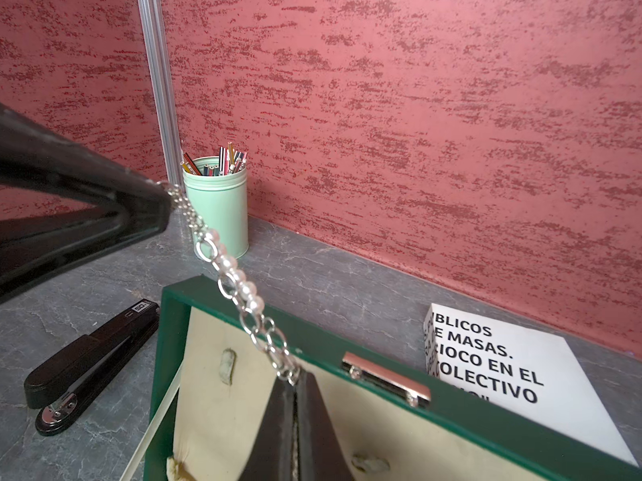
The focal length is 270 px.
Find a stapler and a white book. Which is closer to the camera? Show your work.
Stapler: at (62, 386), depth: about 25.9 cm
White book: at (515, 364), depth: about 30.9 cm
Comparison: 25.9 < 30.9
Closer to the camera: stapler
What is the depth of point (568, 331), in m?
0.435
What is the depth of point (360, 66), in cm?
43.4
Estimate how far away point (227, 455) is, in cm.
16.1
